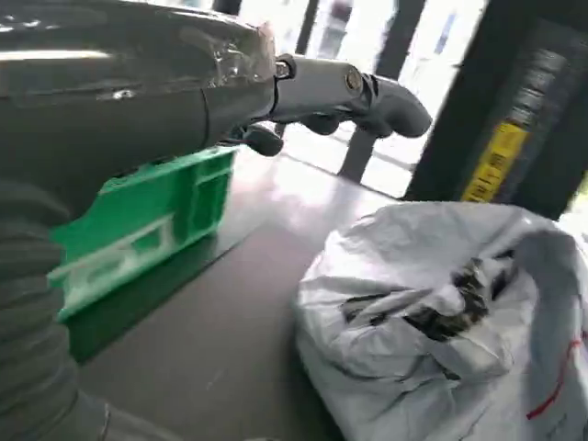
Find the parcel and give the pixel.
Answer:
[459, 313]

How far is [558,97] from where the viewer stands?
0.299 metres

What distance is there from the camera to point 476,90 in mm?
325

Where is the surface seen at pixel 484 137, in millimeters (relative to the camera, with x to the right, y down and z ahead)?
(169, -74, 333)

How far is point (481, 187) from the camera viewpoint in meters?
0.346

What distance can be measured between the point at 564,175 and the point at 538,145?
0.033m

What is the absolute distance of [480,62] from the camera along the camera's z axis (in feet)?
1.040

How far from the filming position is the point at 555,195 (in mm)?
321

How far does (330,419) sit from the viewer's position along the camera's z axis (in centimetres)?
26.4

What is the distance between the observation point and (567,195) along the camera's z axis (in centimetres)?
31.6

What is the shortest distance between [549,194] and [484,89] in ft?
0.353

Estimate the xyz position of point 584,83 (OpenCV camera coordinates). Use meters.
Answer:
(0.230, -0.109, 0.288)

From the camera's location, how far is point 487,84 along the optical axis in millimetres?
320
